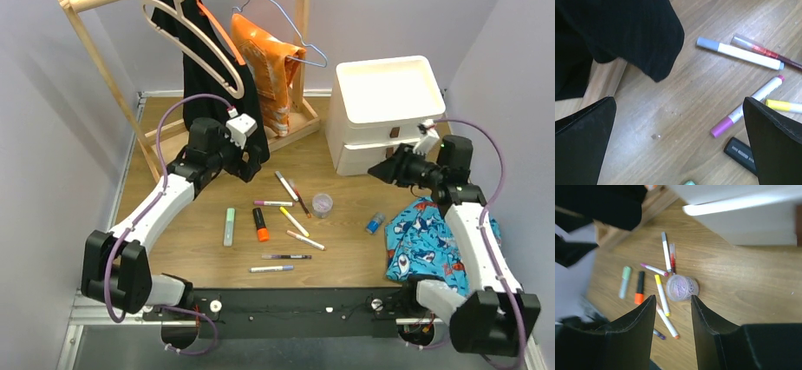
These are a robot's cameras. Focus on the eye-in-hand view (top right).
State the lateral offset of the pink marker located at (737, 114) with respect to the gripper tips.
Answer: Right: 0.07 metres
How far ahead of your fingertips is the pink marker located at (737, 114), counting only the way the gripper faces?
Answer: 0.07 metres
